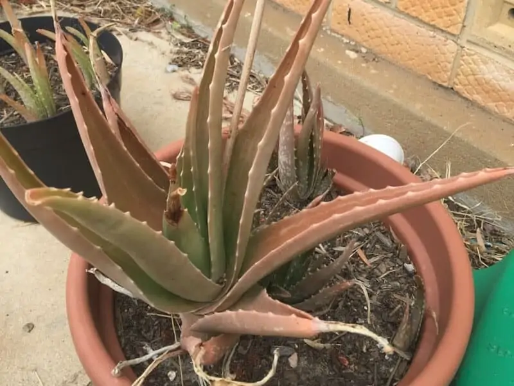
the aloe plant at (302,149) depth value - 104.5 centimeters.
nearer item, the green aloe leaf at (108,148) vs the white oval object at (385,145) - The green aloe leaf.
